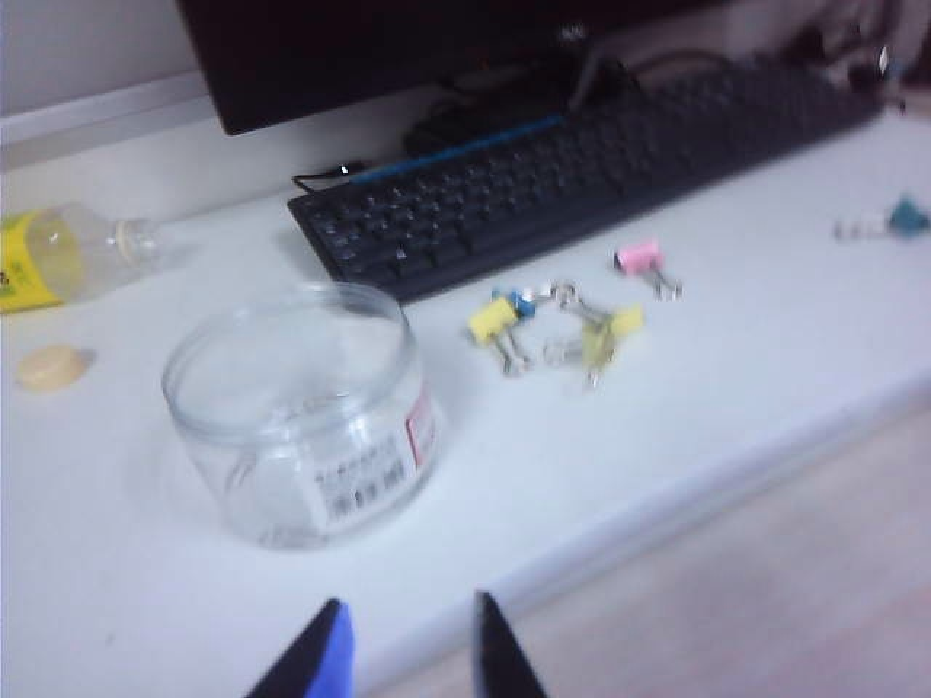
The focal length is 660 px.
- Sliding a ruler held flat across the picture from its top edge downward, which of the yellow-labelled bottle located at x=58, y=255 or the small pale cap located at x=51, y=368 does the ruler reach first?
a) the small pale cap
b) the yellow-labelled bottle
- b)
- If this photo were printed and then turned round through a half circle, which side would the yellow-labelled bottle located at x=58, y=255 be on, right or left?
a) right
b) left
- a)
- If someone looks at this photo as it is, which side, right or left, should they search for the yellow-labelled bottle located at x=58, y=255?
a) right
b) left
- b)
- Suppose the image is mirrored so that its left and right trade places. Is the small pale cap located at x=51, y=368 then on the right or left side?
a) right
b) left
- a)
